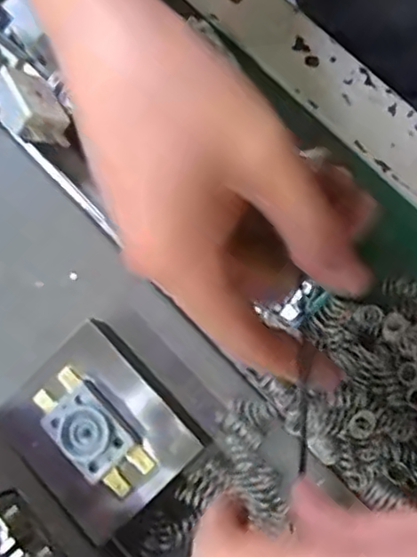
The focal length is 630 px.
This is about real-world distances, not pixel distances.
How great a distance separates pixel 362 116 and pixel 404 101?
0.024m

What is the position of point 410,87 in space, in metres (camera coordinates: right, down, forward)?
(0.110, -0.104, 0.343)

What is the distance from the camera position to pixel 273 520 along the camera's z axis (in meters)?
0.285

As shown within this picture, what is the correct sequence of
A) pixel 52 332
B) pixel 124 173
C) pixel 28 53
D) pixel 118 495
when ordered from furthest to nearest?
pixel 28 53 > pixel 52 332 > pixel 118 495 > pixel 124 173

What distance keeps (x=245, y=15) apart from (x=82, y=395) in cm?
23.5

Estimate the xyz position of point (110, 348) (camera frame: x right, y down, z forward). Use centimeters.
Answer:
(-4.5, 3.3, 29.7)

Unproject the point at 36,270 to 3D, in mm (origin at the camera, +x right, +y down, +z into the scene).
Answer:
(-89, -4, 335)

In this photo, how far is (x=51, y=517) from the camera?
26.9 centimetres

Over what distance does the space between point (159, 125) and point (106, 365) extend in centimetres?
14.1

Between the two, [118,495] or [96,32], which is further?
[118,495]

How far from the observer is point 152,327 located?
0.314 meters

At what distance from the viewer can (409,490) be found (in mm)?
296

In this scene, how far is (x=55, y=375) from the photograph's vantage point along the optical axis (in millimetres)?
297

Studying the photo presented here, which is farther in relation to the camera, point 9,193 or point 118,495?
point 9,193

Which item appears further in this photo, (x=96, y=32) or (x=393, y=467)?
(x=393, y=467)

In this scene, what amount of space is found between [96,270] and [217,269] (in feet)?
0.473

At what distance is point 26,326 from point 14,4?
0.586 feet

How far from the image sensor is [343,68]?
0.357m

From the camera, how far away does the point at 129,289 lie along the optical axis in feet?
1.055

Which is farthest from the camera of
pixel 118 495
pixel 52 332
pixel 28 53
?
pixel 28 53

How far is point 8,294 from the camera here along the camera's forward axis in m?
0.334

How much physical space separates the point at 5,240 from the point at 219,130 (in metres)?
0.189

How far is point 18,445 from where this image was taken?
0.967ft
